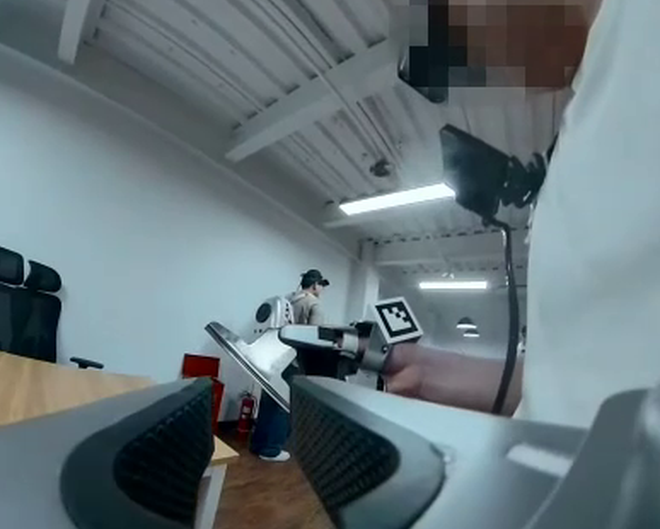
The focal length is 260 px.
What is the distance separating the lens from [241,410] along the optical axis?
1879 mm

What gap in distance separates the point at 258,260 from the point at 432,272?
2874 millimetres

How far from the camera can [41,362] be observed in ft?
1.831

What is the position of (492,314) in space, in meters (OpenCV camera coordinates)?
(2.485, 0.754, 3.787)

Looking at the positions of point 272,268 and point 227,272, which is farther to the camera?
point 272,268

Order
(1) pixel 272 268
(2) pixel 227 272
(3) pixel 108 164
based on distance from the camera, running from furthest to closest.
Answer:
(1) pixel 272 268, (2) pixel 227 272, (3) pixel 108 164

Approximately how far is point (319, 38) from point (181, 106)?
109.0 centimetres

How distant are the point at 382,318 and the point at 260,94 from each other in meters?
1.779

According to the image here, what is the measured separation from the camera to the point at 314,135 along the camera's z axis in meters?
1.901

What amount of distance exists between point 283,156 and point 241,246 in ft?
2.920

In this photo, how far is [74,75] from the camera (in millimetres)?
840

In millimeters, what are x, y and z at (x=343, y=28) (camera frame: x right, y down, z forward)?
(138, -1231, 1093)

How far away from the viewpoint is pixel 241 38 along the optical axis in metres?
1.108

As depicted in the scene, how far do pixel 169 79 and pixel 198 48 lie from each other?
1.187 ft

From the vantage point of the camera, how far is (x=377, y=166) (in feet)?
5.158

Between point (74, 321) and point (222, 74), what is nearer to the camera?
point (74, 321)

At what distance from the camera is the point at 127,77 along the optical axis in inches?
44.35

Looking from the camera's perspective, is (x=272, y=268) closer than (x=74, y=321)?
No

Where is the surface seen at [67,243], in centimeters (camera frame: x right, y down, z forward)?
(-148.2, -11.9, 99.9)

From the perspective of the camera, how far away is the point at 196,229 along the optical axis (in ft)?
5.699

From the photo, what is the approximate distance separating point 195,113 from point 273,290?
1.685m

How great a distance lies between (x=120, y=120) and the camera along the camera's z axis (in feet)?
3.952

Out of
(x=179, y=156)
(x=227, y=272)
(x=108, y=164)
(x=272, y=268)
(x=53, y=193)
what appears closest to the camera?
(x=53, y=193)
